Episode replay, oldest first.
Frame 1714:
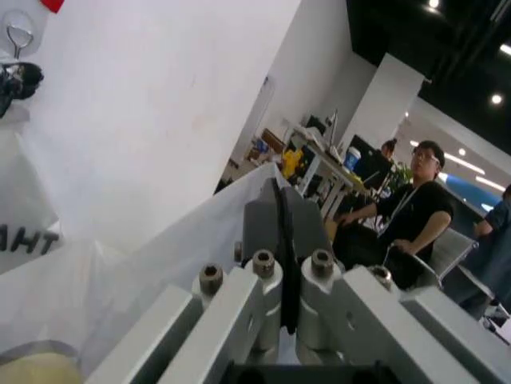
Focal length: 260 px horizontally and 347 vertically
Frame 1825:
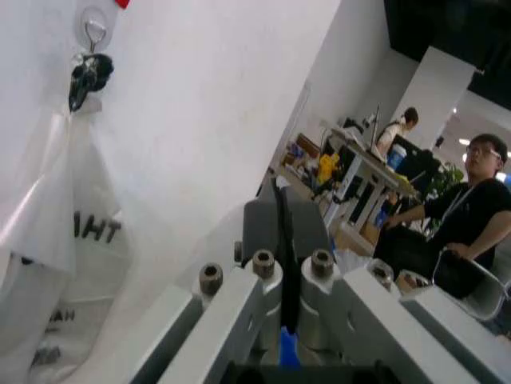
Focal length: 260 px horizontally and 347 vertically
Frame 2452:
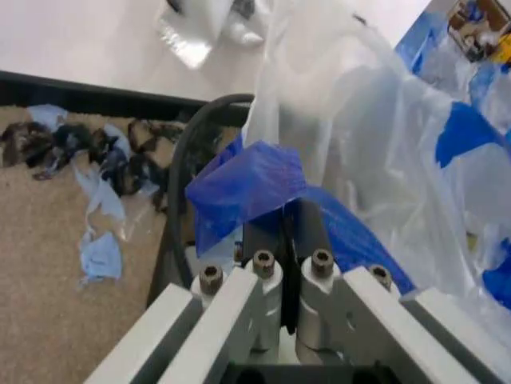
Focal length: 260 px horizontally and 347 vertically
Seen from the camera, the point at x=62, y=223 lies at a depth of 15.1 in.
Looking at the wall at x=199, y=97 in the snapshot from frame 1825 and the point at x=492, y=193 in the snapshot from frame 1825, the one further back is the point at x=492, y=193 in the snapshot from frame 1825.
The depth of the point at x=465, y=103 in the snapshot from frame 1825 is 184.6 in.
